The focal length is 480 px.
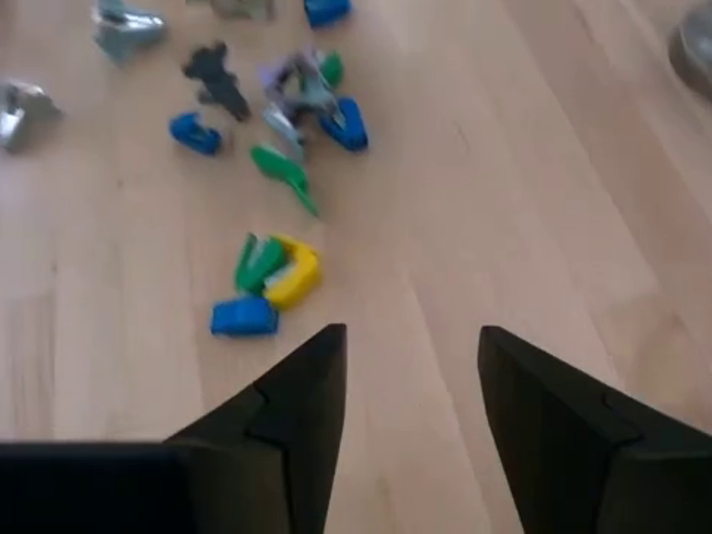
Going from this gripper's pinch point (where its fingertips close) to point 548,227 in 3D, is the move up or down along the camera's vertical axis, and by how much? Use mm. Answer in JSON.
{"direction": "up", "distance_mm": 44}

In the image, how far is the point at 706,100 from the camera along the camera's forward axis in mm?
333

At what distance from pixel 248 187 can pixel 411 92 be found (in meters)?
0.143

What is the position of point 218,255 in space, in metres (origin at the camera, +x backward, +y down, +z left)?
(-0.332, -0.008, 0.093)

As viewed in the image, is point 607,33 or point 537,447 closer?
point 537,447

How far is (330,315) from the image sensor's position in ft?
1.014

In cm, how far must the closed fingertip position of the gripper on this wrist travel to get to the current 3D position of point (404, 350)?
19.1

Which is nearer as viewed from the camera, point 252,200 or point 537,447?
point 537,447

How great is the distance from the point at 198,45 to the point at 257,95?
8.7 centimetres

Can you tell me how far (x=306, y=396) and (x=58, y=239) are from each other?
357 mm

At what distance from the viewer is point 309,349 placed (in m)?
0.091

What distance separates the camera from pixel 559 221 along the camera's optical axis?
31.3 centimetres

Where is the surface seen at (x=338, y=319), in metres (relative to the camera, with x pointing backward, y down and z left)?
(-0.308, 0.034, 0.011)

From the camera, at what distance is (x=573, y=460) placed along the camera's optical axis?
6.6 centimetres

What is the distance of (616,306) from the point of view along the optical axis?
0.288 metres

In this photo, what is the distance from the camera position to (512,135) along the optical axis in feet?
1.115

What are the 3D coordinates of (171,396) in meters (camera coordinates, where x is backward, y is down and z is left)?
(-0.298, 0.079, 0.113)

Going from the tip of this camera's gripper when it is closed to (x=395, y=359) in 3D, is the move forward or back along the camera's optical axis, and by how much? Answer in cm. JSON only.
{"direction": "forward", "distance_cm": 18.6}

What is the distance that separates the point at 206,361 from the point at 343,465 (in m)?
0.106

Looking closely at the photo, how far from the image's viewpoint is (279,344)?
302 mm

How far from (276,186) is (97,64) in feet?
0.733

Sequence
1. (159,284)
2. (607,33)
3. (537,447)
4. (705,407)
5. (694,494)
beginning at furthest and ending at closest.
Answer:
1. (607,33)
2. (159,284)
3. (705,407)
4. (537,447)
5. (694,494)

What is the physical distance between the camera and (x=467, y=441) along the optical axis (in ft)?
0.889

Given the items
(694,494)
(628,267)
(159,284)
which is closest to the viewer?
(694,494)

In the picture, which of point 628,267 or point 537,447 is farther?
point 628,267

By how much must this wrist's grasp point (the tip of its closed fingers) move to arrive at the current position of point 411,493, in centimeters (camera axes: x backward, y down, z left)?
(-15.6, 10.7, -1.6)

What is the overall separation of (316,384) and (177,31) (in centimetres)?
45.0
